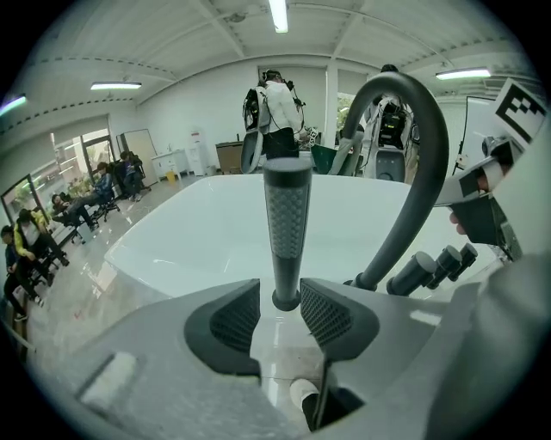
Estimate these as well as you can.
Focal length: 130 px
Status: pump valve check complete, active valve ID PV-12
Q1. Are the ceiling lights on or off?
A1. The ceiling lights are on.

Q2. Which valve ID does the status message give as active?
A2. The active valve ID is PV-12.

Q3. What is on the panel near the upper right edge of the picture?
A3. It is a black and white square-patterned marker.

Q4. What's the camera depth reading for the standing person at (276, 111), in centimetres? Digits only.
A4. 95.4

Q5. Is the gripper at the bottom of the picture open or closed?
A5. The gripper is open, with a gap between its jaws.

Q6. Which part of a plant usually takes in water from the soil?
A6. The roots

